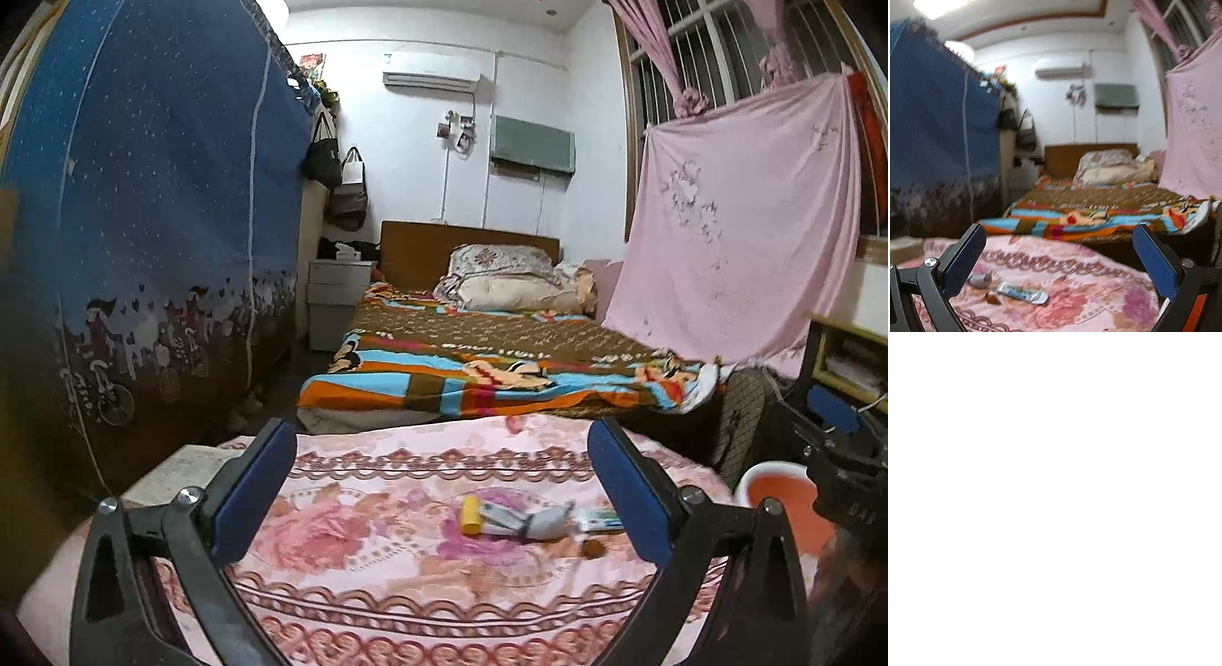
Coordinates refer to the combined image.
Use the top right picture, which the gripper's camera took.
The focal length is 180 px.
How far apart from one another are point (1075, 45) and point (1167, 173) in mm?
2613

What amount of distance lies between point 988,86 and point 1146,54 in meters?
2.089

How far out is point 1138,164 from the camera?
204.5 cm

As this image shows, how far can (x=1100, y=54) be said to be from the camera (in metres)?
2.588

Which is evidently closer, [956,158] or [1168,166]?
[956,158]

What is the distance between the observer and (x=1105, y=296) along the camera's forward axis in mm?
182

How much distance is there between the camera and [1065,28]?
2.541m

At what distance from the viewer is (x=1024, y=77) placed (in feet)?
9.000

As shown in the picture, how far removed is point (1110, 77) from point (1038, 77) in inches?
47.01

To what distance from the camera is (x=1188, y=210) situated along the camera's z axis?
2.463 feet

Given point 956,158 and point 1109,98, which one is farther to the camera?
point 1109,98

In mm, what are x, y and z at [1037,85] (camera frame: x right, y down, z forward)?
(-315, -1347, 2725)

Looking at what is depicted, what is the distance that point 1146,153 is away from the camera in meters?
2.278

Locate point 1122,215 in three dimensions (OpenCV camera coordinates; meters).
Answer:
(0.358, 0.265, 0.882)

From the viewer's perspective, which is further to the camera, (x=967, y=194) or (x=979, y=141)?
(x=979, y=141)

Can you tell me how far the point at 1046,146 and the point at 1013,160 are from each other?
53.9cm

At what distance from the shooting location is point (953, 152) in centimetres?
108.6
